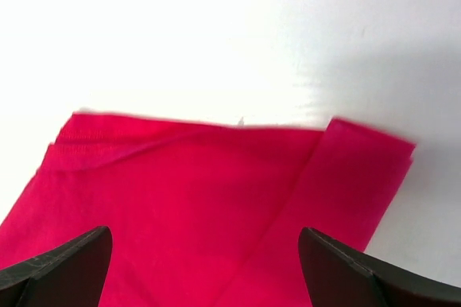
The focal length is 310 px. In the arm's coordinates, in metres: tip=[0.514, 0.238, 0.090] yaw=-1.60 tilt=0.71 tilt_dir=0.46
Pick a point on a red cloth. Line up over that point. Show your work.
Red cloth: pixel (205, 206)
Where the gripper would land: (240, 192)
Gap right in the image ≈ -0.026 m
Gap up in the image ≈ -0.012 m
Image right, in the arm's axes = (cos(yaw), sin(yaw)) = (cos(-1.60), sin(-1.60)) = (-0.029, -1.000)
Image up, in the arm's axes = (-sin(yaw), cos(yaw)) = (1.000, -0.029)
Move = gap right × image right + gap up × image up = -0.026 × (-0.029, -1.000) + (-0.012) × (1.000, -0.029) = (-0.011, 0.026) m
New position = tip + move = (0.514, 0.238) + (-0.011, 0.026) = (0.503, 0.264) m
Distance to move = √((-0.011)² + 0.026²) = 0.028 m
Already lined up (within 0.02 m)? 0.028 ≥ 0.02, so no
